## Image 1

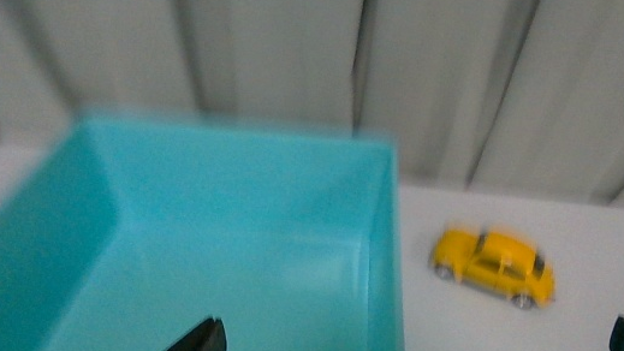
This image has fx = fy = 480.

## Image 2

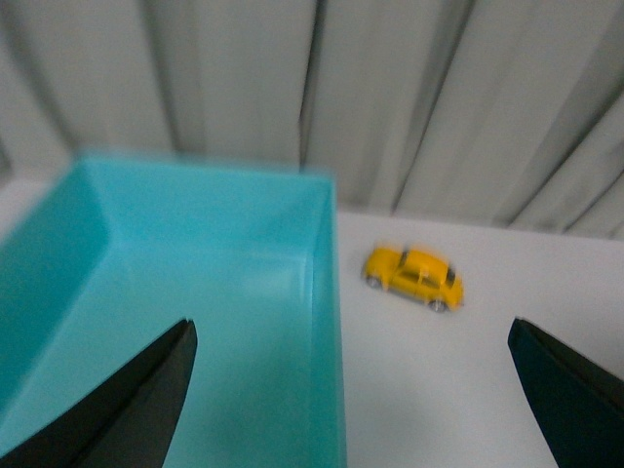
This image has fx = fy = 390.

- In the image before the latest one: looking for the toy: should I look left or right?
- Right
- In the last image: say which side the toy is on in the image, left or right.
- Right
